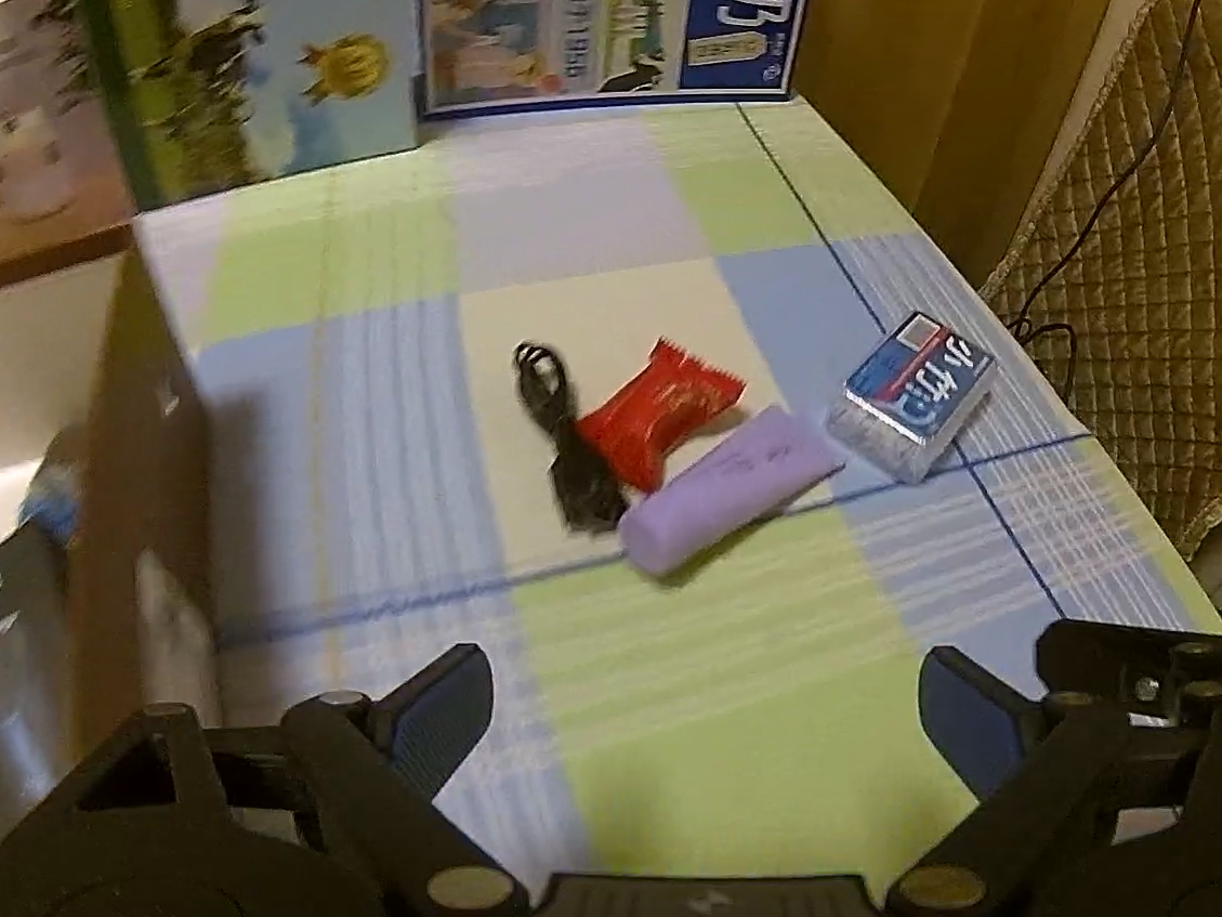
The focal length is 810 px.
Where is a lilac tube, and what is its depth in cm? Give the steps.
Location: (773, 455)
Edges: (704, 457), (745, 524)
Size in the image = √((745 − 704)² + (524 − 457)²) = 79 px
Actual size ≈ 3.3 cm
Distance from the camera = focal length × actual size ÷ size in the image = 810 × 3.3 ÷ 79 = 33.8 cm
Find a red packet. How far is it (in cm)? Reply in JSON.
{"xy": [677, 392], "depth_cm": 35.2}
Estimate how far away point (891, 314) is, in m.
0.451
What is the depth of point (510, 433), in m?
0.360
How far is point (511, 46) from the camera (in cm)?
49.3
